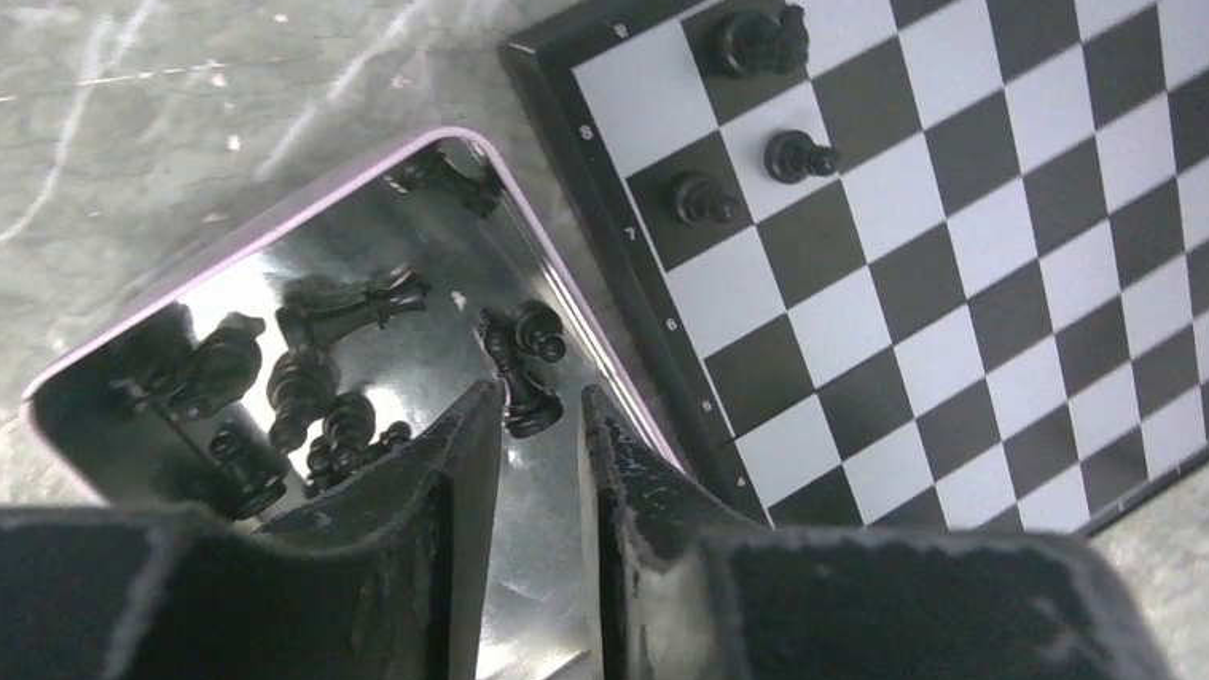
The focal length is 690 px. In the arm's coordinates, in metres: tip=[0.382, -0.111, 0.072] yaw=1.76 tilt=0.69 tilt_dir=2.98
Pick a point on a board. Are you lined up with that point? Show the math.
Board: pixel (942, 344)
Where the gripper would land, going straight down: (491, 320)
Offset right in the picture ≈ 0.158 m
Offset up in the picture ≈ -0.016 m
Picture right, in the arm's axes = (cos(yaw), sin(yaw)) = (cos(1.76), sin(1.76)) = (-0.188, 0.982)
Picture up, in the arm's axes = (-sin(yaw), cos(yaw)) = (-0.982, -0.188)
Move = offset right × picture right + offset up × picture up = 0.158 × (-0.188, 0.982) + (-0.016) × (-0.982, -0.188) = (-0.014, 0.158) m
New position = tip + move = (0.382, -0.111) + (-0.014, 0.158) = (0.368, 0.047) m
Distance to move = √((-0.014)² + 0.158²) = 0.159 m
Lined up (within 0.02 m)? 0.159 ≥ 0.02, so no
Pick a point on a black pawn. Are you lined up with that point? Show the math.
Black pawn: pixel (795, 158)
Where the gripper would land, going straight down: (491, 320)
Offset right in the picture ≈ 0.088 m
Offset up in the picture ≈ 0.048 m
Picture right, in the arm's axes = (cos(yaw), sin(yaw)) = (cos(1.76), sin(1.76)) = (-0.188, 0.982)
Picture up, in the arm's axes = (-sin(yaw), cos(yaw)) = (-0.982, -0.188)
Move = offset right × picture right + offset up × picture up = 0.088 × (-0.188, 0.982) + 0.048 × (-0.982, -0.188) = (-0.064, 0.077) m
New position = tip + move = (0.382, -0.111) + (-0.064, 0.077) = (0.318, -0.034) m
Distance to move = √((-0.064)² + 0.077²) = 0.100 m
Lined up (within 0.02 m)? 0.100 ≥ 0.02, so no
